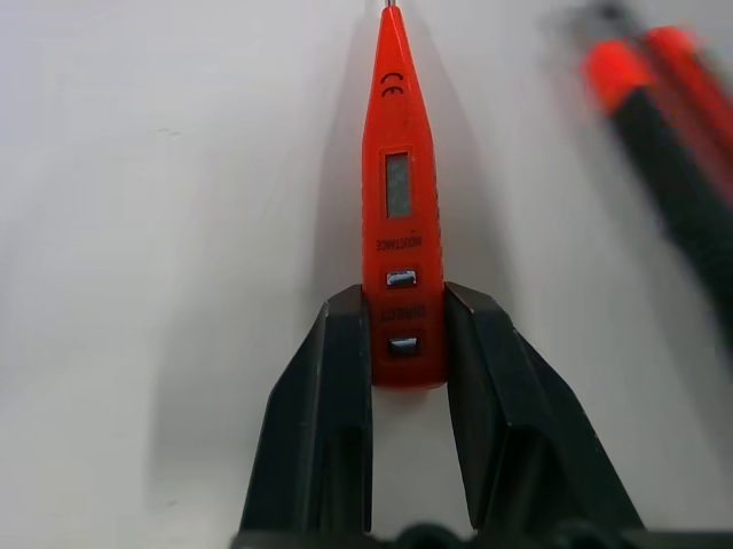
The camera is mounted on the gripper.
What's the as-the-crow-flies distance from the thin all-orange screwdriver near (397, 195) to the spot at pixel (490, 153), in centimeters? A rough figure will do. Leave out the unit.
Answer: 4
The spot at pixel (162, 384) to the spot at pixel (514, 249), how far, in centimeters? A rough figure will do. Leave out the unit.
Answer: 9
Does the spot at pixel (521, 87) appear closer to the camera than the thin all-orange screwdriver near (397, 195) in this picture?
Answer: nope
